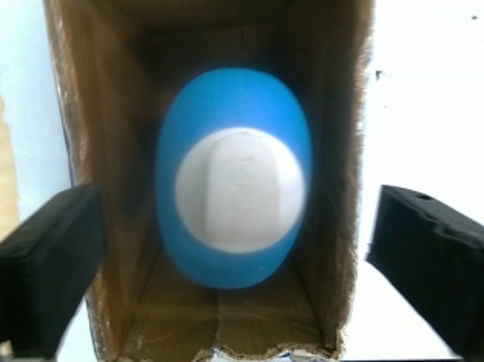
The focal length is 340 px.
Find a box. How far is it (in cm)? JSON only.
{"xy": [136, 42], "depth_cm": 20.0}
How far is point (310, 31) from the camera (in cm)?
14.4
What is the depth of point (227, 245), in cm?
11.4
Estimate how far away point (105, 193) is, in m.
0.121
